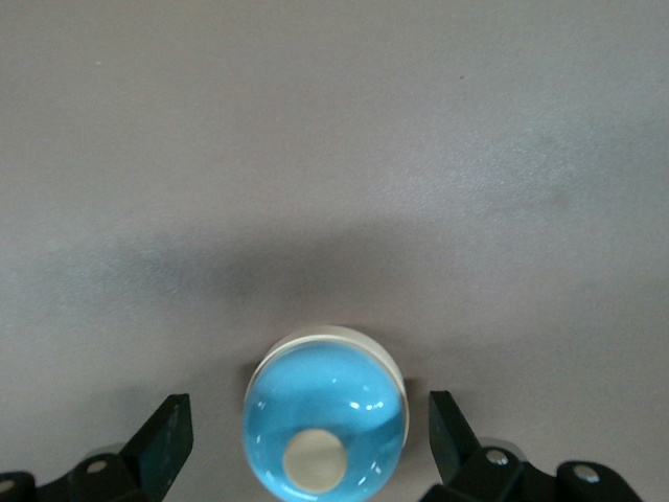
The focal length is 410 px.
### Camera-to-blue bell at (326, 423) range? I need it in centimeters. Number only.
12.5

